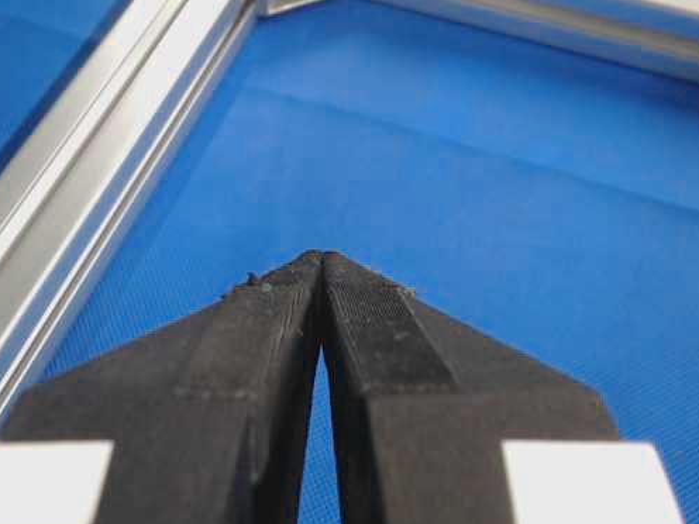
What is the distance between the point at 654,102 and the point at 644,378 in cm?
10.7

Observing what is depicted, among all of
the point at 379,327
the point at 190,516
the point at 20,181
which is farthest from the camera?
the point at 20,181

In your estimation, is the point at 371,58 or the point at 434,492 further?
the point at 371,58

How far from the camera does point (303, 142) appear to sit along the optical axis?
10.74 inches

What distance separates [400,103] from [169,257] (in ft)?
0.302

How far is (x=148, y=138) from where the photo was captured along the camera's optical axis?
0.245 m

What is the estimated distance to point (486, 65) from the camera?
30.0cm

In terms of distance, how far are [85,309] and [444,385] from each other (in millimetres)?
168

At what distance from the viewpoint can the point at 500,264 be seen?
0.825ft

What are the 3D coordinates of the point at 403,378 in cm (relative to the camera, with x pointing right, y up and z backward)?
(0.5, -1.1, -8.4)

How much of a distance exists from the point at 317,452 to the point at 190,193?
8.8cm

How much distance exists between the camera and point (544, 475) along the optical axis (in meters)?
0.069

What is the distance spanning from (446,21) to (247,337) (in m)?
0.235

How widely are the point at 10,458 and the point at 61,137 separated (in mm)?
181

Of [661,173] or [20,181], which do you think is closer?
[20,181]

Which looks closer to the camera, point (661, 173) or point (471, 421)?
point (471, 421)

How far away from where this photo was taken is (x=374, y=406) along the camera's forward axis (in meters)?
0.076

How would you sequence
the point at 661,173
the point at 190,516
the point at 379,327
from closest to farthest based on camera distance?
1. the point at 190,516
2. the point at 379,327
3. the point at 661,173

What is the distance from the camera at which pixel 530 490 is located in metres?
0.067

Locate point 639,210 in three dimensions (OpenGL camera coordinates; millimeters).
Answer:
(85, 15, -268)

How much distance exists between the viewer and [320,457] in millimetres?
210

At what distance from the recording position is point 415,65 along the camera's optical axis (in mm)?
297

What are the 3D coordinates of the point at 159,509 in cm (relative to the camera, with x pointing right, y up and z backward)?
(-1.4, -1.8, -6.5)
